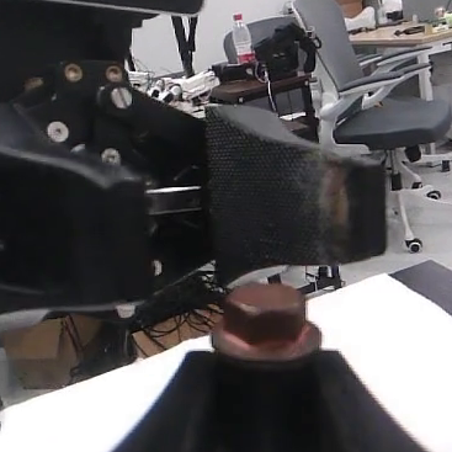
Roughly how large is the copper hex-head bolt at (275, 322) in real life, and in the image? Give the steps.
Real span ≈ 1.6 cm
Endpoints: (219, 322), (308, 322)
Span in the image = 308 − 219 = 89 px
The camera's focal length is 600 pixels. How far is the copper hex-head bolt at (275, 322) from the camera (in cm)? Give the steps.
Depth = focal length × real span / span in the image = 600 × 1.6 / 89 = 10.8 cm
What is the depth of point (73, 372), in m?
2.066
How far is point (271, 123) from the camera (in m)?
0.175
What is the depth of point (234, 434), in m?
0.105
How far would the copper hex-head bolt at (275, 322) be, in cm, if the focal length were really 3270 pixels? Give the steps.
Depth = focal length × real span / span in the image = 3270 × 1.6 / 89 = 58.8 cm
